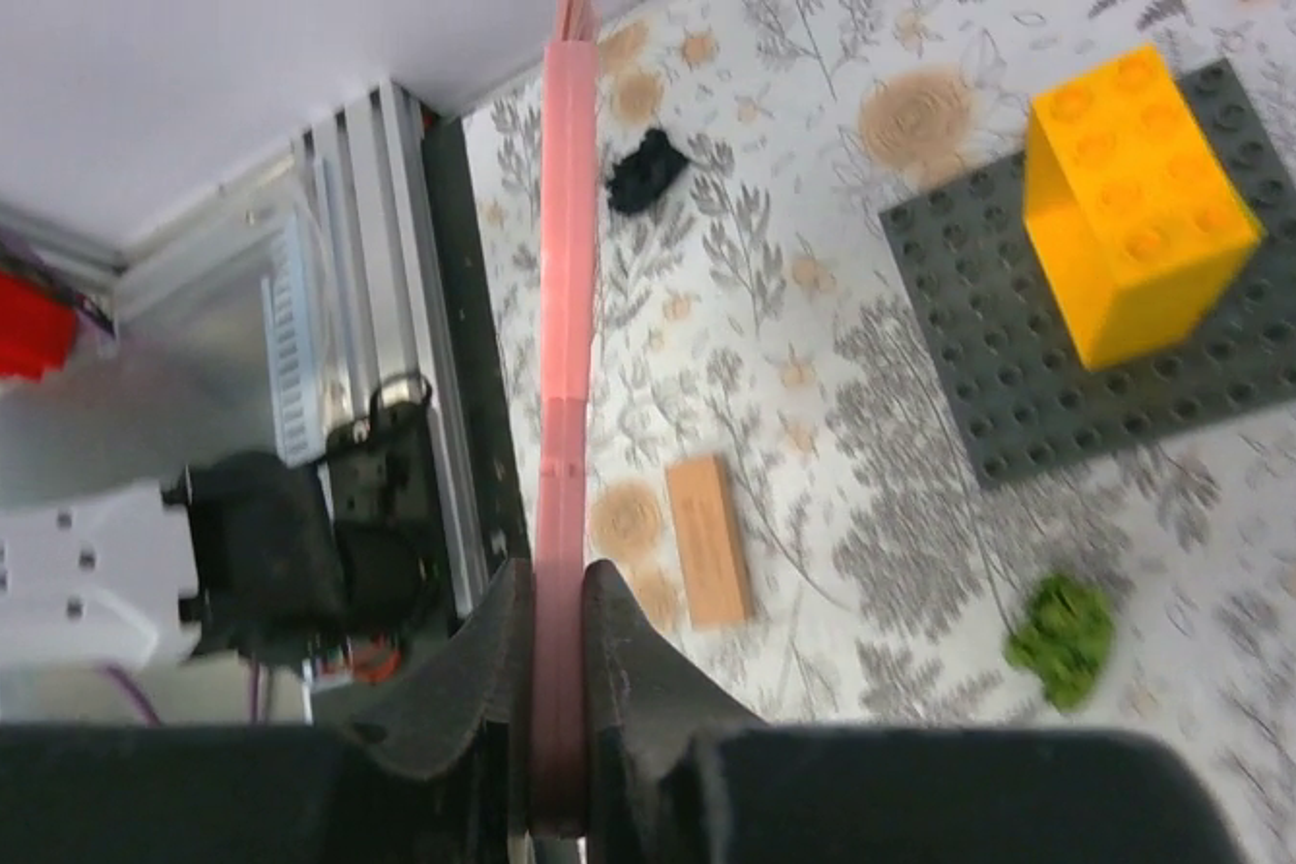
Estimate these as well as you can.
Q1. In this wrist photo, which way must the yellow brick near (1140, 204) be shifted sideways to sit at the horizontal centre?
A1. left

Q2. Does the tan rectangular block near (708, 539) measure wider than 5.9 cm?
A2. no

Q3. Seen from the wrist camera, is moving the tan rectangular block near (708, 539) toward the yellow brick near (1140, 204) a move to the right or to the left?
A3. right

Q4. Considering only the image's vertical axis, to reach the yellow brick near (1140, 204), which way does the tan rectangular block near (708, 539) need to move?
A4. up

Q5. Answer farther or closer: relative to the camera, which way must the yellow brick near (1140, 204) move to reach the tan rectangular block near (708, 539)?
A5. farther

